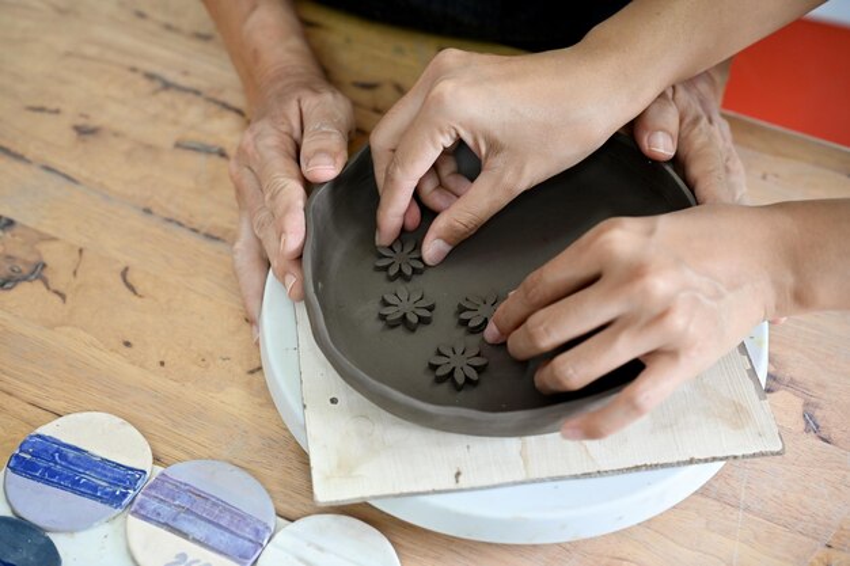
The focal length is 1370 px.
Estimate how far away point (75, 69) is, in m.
0.911
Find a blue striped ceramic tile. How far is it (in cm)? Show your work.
Location: (76, 471)
Edge pixels: (12, 454), (137, 490)
Size in pixels = √((137 − 12)² + (490 − 454)²) = 130 px
True size ≈ 6.4 cm
Depth = focal length × true size / size in pixels = 1370 × 6.4 / 130 = 67.4 cm
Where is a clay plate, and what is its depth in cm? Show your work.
Location: (459, 278)
Edge pixels: (304, 376), (687, 189)
Size in pixels = √((687 − 304)² + (376 − 189)²) = 426 px
True size ≈ 22.7 cm
Depth = focal length × true size / size in pixels = 1370 × 22.7 / 426 = 73.0 cm
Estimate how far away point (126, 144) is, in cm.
86.3
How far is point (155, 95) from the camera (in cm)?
89.8
